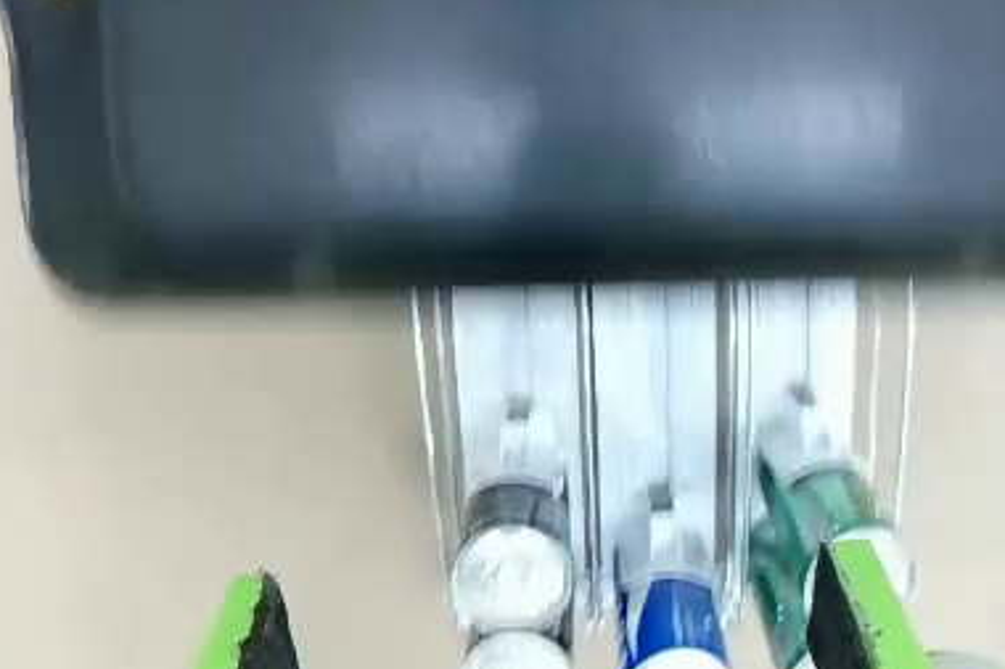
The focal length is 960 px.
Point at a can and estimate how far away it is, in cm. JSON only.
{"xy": [675, 665], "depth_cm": 38.9}
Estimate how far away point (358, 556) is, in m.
0.548
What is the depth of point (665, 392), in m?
0.498
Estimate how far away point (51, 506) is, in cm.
56.2
